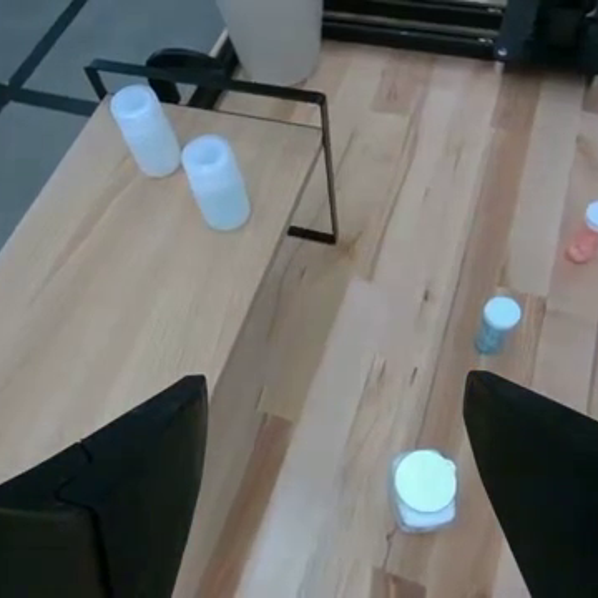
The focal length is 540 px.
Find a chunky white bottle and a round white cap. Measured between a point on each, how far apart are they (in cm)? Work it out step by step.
Chunky white bottle: pixel (138, 113), depth ≈ 36.0 cm
Round white cap: pixel (426, 472), depth ≈ 34.8 cm
Difference in the image plane ≈ 30.4 cm
Depth difference = 36.0 − 34.8 = 1.2 cm
Straight-line distance = √(difference in the image plane² + depth difference²) = √(30.4² + 1.2²) = 30.4 cm
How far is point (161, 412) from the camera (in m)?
0.084
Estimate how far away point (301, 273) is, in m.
0.528
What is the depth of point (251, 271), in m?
0.360
